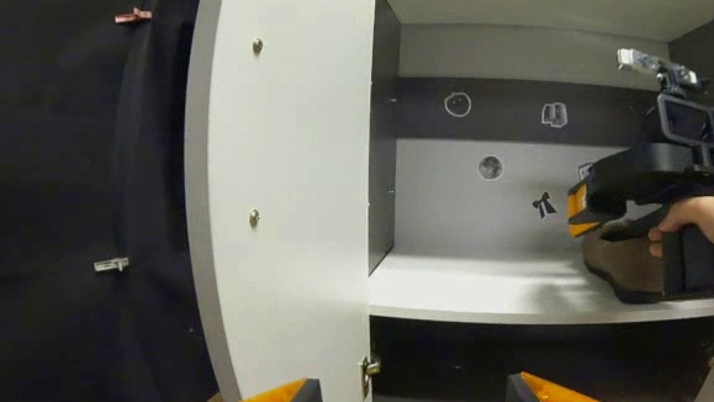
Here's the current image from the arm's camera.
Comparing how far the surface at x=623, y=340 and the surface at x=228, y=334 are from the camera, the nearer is the surface at x=228, y=334.
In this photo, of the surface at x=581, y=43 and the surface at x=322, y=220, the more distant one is the surface at x=581, y=43.
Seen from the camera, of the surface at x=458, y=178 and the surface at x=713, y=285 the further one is the surface at x=458, y=178.
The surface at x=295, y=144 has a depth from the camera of 10 in.
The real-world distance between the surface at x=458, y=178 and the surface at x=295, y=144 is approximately 18 in.
